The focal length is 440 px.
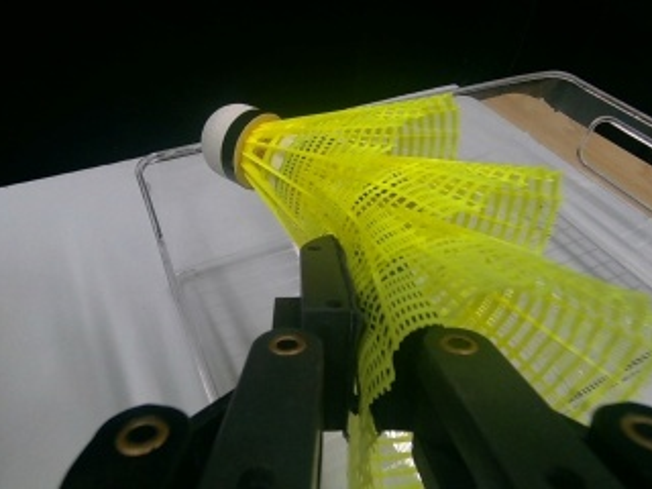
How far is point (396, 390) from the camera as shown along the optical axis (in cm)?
7.8

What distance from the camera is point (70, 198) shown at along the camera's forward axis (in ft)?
0.88

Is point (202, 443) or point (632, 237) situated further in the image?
point (632, 237)

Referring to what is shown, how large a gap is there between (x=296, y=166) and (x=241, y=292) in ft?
0.35

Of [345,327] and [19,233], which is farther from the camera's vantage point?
[19,233]

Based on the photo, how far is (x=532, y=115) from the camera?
394 millimetres

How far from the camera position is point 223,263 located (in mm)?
245

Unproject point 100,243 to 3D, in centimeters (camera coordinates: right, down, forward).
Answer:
(-12.9, -0.1, 24.7)

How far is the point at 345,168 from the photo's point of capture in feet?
0.46

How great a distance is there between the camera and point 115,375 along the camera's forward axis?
19.5 centimetres

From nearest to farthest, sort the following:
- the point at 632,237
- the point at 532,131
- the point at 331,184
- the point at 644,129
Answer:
the point at 331,184 → the point at 644,129 → the point at 632,237 → the point at 532,131

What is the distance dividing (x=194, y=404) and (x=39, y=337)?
84mm

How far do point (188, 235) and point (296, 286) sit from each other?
73mm

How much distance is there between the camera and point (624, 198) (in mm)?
342

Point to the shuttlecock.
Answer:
(428,227)

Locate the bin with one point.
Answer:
(155,216)

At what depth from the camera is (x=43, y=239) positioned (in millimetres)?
244

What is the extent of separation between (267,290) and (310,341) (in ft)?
0.55

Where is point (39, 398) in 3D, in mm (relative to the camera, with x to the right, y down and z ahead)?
(-124, 67, 184)
